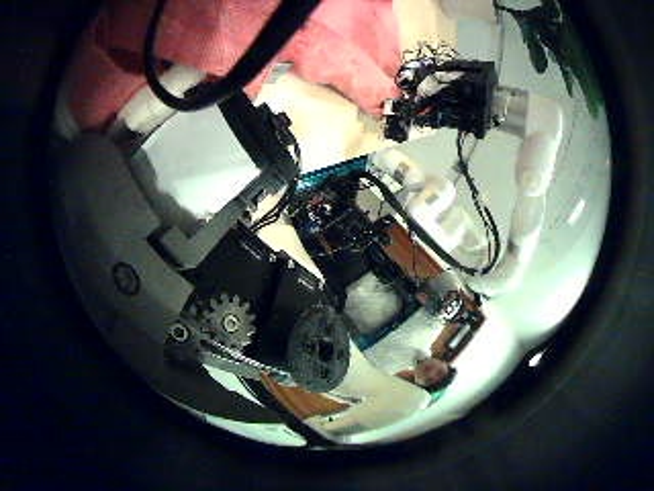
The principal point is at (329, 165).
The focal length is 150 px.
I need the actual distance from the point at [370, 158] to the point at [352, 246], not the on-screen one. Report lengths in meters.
0.340
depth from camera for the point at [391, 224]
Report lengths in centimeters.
37.7
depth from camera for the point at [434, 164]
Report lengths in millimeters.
1177
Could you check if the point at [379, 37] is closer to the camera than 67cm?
yes
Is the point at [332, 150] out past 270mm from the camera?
yes
